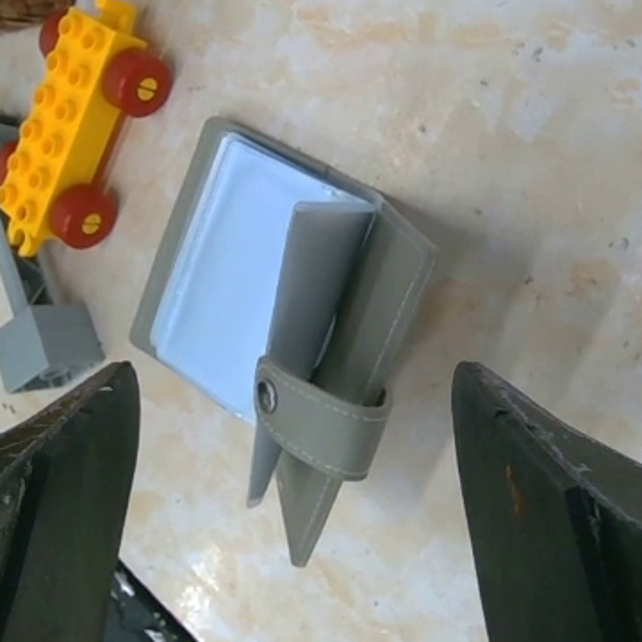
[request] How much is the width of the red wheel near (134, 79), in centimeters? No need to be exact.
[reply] approx. 3 centimeters
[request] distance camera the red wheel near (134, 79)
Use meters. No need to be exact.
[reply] approx. 0.32 meters
